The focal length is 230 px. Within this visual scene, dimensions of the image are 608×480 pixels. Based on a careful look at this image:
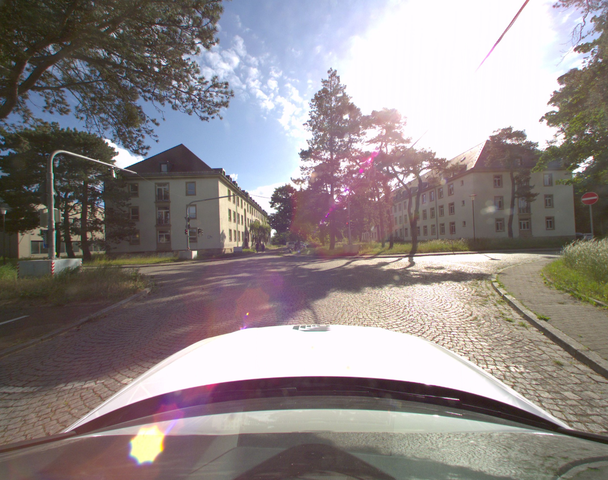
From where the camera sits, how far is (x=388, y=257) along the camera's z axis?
66.6 feet

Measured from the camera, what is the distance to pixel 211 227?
34.1m

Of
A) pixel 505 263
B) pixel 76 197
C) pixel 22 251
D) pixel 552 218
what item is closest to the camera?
pixel 505 263

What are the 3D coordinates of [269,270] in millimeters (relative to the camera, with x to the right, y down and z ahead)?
(-2140, 1750, 12683)

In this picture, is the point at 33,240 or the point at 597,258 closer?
the point at 597,258

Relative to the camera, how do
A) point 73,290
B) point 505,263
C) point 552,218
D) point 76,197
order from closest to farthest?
1. point 73,290
2. point 505,263
3. point 76,197
4. point 552,218

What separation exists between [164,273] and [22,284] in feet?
17.9

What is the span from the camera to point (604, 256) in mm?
5883

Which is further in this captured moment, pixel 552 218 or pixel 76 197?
pixel 552 218

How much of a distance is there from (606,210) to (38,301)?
281 feet

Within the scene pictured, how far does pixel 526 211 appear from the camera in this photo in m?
36.6

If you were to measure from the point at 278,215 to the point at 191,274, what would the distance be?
108 ft

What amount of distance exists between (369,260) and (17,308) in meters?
16.1

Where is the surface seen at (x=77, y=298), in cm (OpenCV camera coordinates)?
(-635, 164, 627)

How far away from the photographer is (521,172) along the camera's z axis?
84.3 feet

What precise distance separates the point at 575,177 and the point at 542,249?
11.5 m

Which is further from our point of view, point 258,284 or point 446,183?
point 446,183

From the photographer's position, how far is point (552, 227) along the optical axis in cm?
3682

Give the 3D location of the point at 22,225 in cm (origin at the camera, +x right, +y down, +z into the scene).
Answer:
(-3055, -143, 2430)

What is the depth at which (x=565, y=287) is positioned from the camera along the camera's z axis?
5669 millimetres

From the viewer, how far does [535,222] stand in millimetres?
36523

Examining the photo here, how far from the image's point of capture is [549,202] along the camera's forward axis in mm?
36892

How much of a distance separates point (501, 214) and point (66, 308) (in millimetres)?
48278
